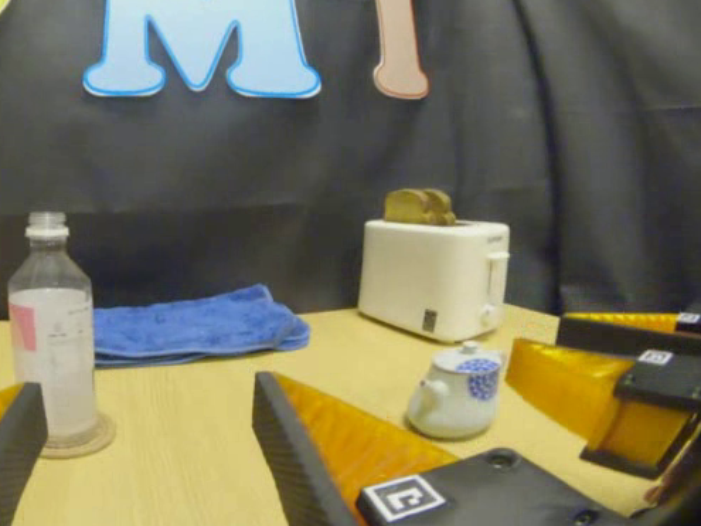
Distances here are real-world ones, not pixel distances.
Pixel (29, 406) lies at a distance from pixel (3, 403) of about 0.8 cm.
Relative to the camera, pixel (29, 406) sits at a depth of 10.7 cm.
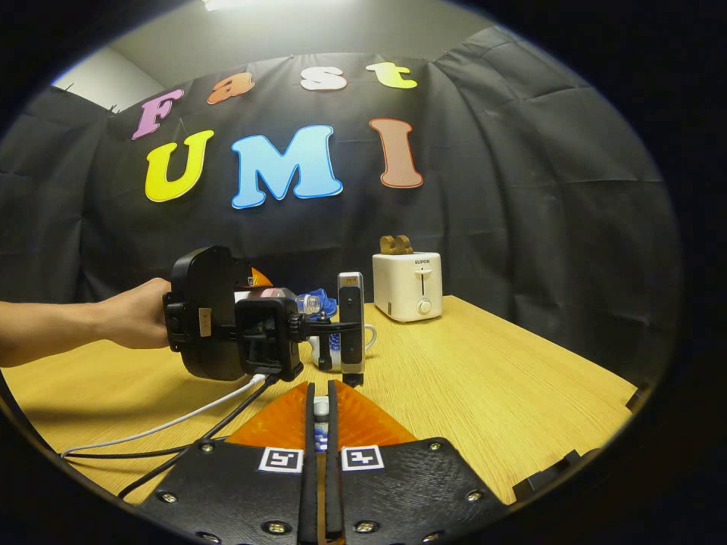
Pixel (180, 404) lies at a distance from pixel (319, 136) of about 89.1 cm.
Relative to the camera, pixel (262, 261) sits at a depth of 70.3 cm.
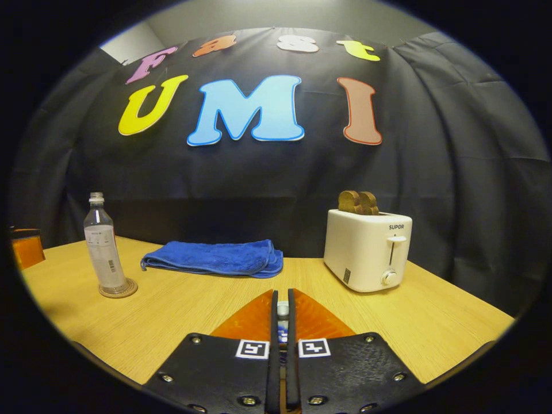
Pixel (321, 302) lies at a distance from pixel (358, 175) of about 42.4 cm.
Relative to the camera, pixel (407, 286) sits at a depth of 29.1 cm.
